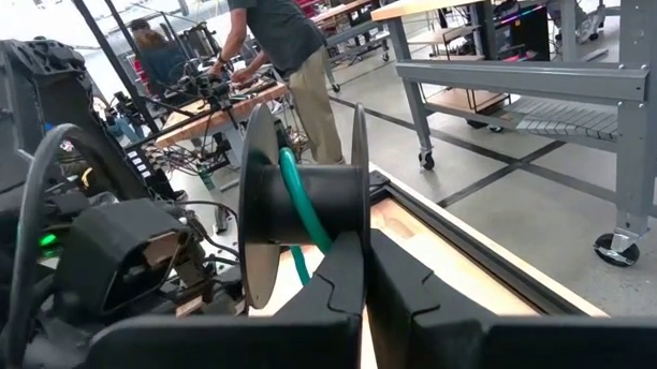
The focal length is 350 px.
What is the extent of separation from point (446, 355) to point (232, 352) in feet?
0.099

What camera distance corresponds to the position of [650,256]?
1178mm

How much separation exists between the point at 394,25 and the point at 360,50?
4145 millimetres

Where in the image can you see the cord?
(295, 181)

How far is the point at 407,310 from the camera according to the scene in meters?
0.062

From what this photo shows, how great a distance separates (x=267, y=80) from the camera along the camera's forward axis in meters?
2.159

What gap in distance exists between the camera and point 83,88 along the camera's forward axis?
0.412m

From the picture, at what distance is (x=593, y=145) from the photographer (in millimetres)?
1147

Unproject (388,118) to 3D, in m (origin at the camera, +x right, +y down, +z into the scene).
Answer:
(0.568, -0.632, 3.325)

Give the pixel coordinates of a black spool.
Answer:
(341,200)

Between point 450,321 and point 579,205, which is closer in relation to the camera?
point 450,321

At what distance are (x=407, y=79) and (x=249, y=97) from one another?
916 millimetres

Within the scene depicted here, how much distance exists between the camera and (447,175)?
210.2 centimetres

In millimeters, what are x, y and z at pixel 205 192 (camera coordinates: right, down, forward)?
(-1041, 67, 2943)

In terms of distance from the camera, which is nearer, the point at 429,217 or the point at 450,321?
the point at 450,321

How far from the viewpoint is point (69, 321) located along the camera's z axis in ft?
0.585

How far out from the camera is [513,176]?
6.092ft

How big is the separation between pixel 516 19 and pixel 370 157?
1.520 metres

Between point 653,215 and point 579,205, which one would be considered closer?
point 653,215
